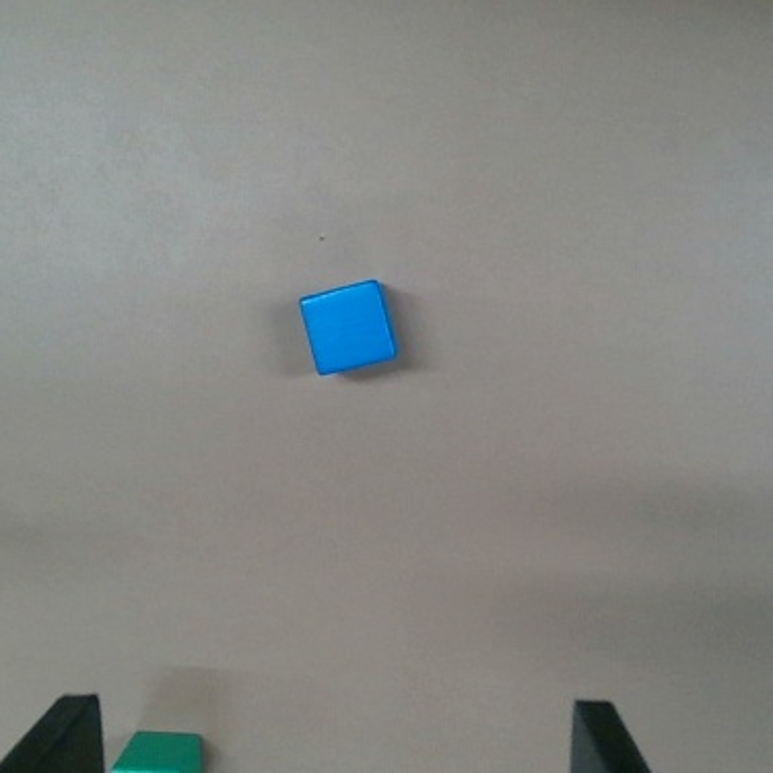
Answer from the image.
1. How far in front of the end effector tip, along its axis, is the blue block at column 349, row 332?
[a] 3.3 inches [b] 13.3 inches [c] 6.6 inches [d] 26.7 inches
[b] 13.3 inches
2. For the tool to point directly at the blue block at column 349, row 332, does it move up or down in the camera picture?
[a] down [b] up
[b] up
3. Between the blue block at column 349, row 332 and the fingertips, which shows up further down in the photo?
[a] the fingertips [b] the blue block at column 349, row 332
[a] the fingertips
